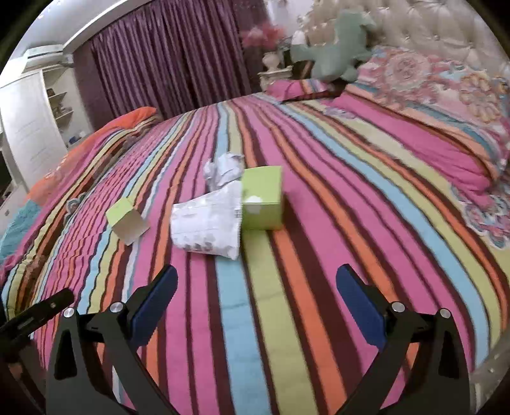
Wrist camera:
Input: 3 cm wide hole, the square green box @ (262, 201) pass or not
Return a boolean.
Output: False
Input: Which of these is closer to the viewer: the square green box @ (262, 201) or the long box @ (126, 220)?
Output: The square green box
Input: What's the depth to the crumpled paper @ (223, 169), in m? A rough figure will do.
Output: About 0.29 m
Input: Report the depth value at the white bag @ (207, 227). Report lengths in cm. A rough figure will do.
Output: About 22 cm
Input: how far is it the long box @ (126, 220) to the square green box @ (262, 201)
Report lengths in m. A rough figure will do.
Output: About 0.23 m
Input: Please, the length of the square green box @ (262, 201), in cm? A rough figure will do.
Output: About 9 cm
